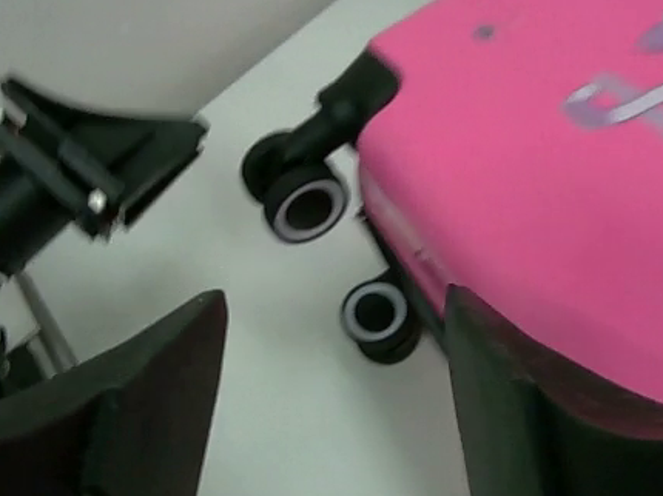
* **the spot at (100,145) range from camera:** 35.0 centimeters.
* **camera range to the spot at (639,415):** 7.1 centimeters.
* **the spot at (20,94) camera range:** 34.4 centimeters.
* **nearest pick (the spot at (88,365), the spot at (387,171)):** The spot at (88,365).
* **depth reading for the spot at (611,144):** 22.7 centimeters.
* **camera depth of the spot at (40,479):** 6.7 centimeters.
